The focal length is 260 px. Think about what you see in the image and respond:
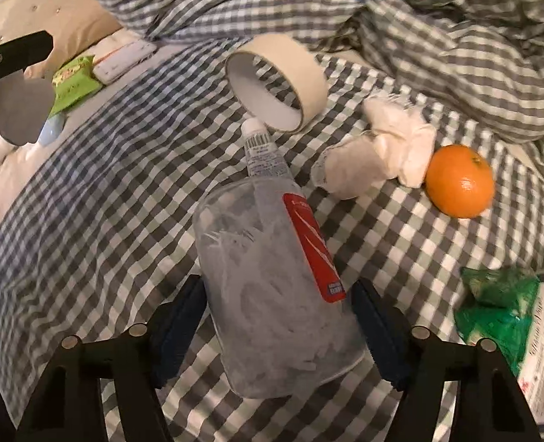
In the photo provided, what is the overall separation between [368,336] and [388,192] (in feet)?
0.371

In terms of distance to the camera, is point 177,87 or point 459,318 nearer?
point 459,318

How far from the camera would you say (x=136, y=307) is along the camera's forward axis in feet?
0.472

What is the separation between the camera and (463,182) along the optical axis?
0.131m

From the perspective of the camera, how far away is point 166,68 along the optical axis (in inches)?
10.25

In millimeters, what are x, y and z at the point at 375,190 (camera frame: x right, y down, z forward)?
(72, -21, 169)

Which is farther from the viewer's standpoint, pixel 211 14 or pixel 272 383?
pixel 211 14

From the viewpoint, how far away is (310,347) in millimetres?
93

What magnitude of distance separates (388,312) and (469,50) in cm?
25.3

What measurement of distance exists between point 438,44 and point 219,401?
0.340 metres

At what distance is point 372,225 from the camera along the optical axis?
0.520ft

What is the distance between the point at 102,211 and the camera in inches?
7.20

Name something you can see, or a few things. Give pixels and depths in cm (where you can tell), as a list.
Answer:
- green packet [500,312]
- clear plastic jar [276,287]
- tape roll [276,80]
- white tube [262,153]: 18.2 cm

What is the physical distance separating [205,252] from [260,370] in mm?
60

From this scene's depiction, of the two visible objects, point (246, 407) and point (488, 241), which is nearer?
point (246, 407)

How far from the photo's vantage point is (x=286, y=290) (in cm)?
10.4

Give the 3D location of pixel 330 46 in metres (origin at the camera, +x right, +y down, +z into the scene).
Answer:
(0.068, -0.209, 0.249)

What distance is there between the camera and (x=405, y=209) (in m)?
0.161
